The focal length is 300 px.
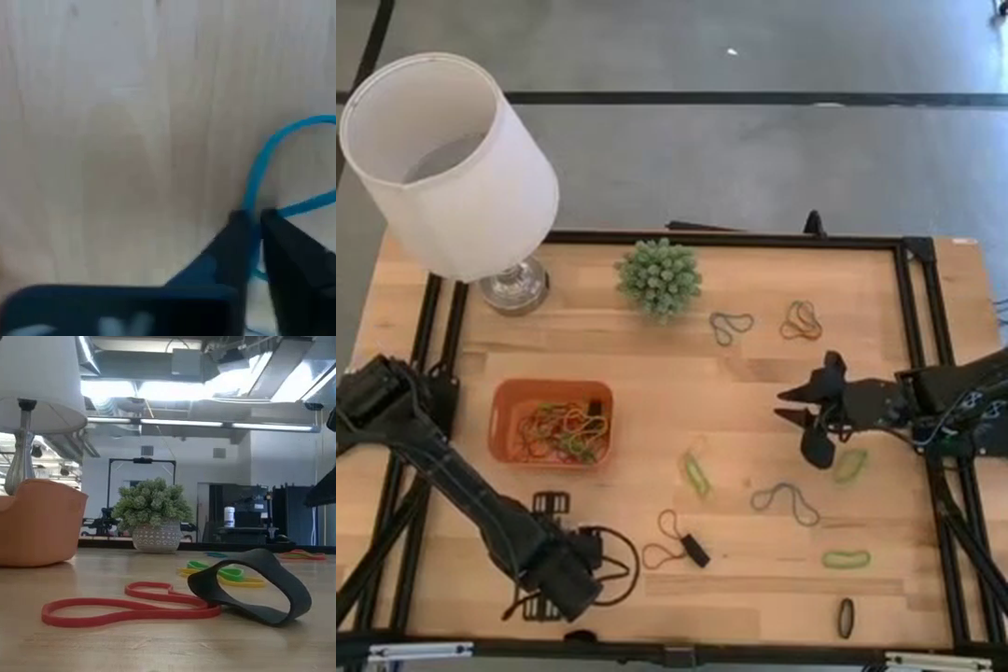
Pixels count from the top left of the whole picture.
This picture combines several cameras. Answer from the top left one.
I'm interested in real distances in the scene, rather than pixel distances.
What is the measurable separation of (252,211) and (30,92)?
0.068m

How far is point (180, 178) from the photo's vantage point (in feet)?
0.281

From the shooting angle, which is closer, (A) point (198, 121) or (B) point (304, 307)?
(B) point (304, 307)

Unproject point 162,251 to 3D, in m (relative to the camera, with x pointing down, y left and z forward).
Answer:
(0.026, 0.001, 0.095)

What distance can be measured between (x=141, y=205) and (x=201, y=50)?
4.6cm

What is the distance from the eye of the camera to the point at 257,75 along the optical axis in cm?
7.2

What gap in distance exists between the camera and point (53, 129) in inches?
3.43

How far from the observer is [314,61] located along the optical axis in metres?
0.068

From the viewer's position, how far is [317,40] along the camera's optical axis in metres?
0.067

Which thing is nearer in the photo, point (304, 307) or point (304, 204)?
point (304, 307)

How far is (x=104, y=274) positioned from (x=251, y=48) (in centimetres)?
8.1

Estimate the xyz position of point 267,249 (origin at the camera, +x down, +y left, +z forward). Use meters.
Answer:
(0.025, -0.030, 0.087)

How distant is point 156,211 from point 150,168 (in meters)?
0.013

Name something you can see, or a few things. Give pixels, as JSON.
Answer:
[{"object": "blue rubber band", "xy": [316, 163]}]

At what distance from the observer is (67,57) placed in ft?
0.261

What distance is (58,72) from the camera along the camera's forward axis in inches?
3.20

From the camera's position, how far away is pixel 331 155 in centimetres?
7.5

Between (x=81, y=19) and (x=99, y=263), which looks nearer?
(x=81, y=19)
